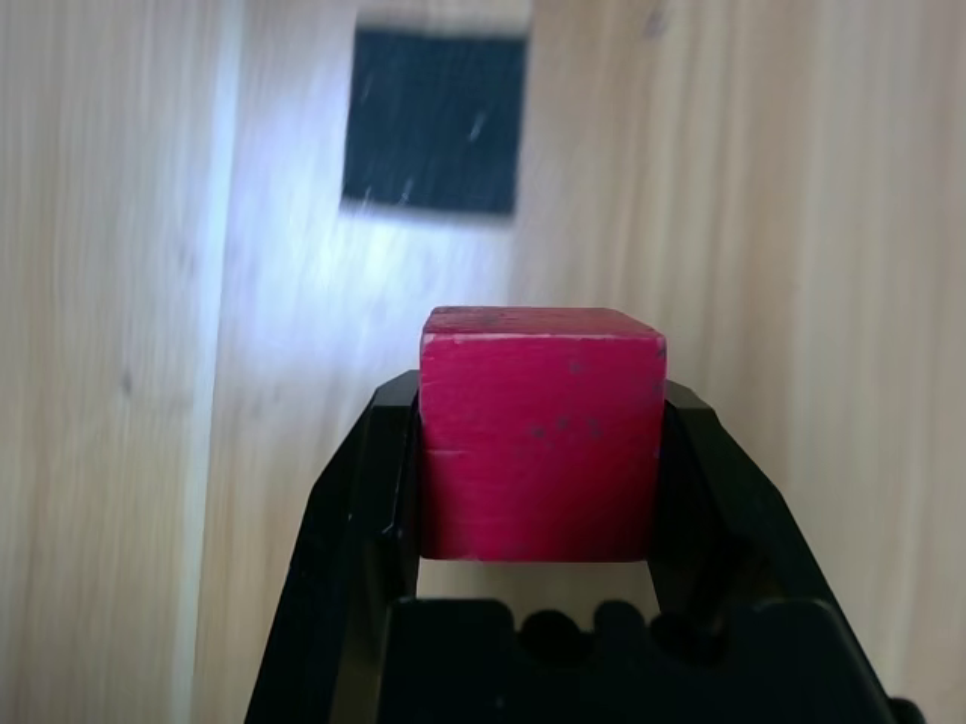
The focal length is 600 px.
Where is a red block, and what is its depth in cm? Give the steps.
Position in the image: (539, 430)
Edges: (419, 432), (659, 438)
Size in the image = sqrt((659 - 419)**2 + (438 - 432)**2) = 240 px
Physical size ~ 4.1 cm
Distance = focal length * physical size / size in the image = 600 * 4.1 / 240 = 10.2 cm
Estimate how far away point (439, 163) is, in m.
0.170
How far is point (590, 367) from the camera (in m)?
0.098
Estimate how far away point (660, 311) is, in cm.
16.9
